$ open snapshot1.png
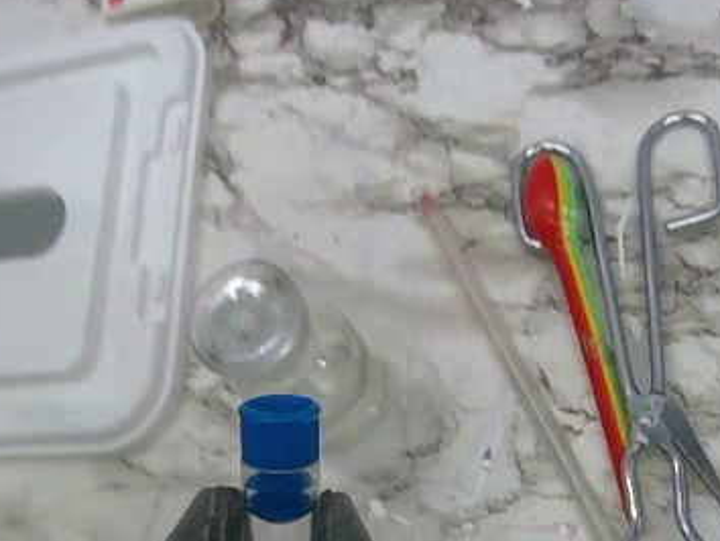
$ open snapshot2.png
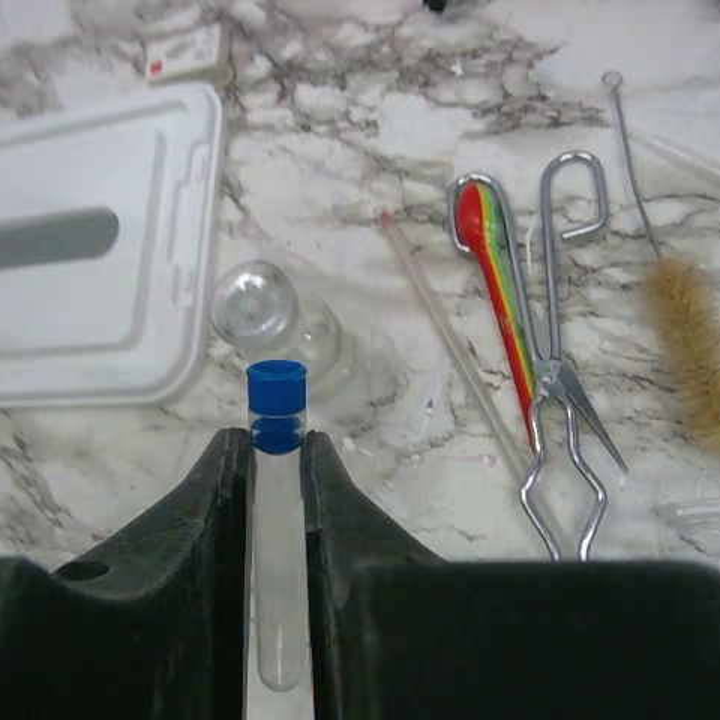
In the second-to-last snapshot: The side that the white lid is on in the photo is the left.
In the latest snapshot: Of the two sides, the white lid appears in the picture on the left.
